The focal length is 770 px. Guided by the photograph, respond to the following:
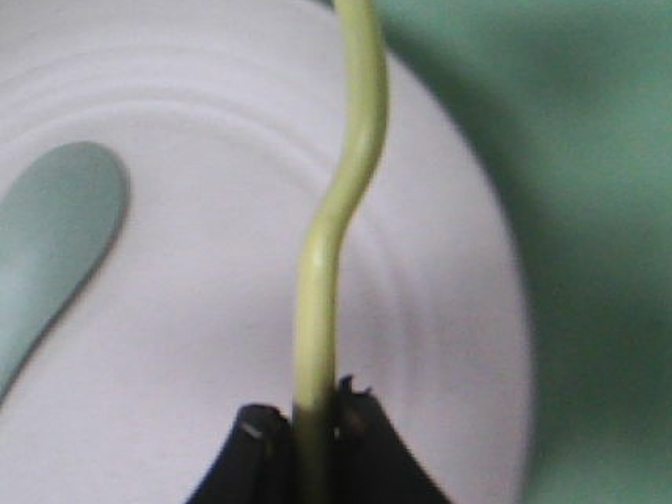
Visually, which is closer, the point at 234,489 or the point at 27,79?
the point at 234,489

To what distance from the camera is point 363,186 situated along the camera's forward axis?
0.119 m

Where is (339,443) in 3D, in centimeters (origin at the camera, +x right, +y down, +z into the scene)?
(0.0, 2.4, 9.9)

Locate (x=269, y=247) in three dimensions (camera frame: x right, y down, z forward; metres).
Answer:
(-0.019, -0.001, 0.223)

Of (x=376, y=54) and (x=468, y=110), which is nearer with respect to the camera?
(x=376, y=54)

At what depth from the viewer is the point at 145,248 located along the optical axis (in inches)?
8.94

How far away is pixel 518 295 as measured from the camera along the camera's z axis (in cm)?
18.8

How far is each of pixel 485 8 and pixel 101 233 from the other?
128 mm

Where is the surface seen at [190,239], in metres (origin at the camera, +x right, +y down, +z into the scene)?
(-0.043, -0.004, 0.226)

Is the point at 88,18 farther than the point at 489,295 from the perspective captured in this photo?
Yes

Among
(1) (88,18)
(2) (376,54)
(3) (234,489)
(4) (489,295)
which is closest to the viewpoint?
(3) (234,489)

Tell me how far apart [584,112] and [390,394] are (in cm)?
9.5

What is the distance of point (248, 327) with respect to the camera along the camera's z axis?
0.728ft

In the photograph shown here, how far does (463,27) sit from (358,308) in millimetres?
85

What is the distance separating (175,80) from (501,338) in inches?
4.62

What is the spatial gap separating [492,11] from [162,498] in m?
0.168

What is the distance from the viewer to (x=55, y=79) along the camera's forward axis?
8.92 inches

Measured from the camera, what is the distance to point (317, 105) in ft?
0.705

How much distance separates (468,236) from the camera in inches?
7.73

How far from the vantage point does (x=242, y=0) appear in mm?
206

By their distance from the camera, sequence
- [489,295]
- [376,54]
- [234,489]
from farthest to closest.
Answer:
[489,295] > [376,54] > [234,489]

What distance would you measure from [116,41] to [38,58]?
24 mm

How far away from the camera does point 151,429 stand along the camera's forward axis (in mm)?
223
